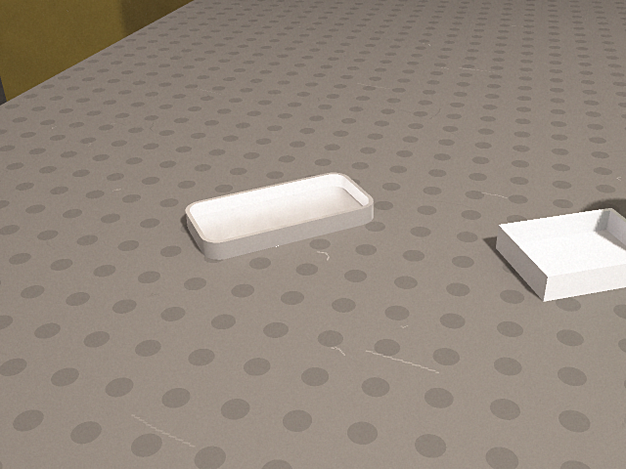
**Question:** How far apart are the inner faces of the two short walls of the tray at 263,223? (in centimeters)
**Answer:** 9.5

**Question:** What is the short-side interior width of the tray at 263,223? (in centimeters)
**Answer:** 4.5

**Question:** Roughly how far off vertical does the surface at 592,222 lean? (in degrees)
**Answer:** 0

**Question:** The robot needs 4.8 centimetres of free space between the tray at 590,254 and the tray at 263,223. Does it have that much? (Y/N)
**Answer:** Y.

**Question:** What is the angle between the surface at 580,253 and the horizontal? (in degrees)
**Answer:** 0

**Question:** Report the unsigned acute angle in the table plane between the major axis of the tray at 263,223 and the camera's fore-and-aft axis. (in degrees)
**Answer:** 67

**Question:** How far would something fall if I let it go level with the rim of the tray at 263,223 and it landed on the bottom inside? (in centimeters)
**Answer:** 0.8

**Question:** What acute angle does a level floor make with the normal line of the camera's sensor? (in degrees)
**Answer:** 31

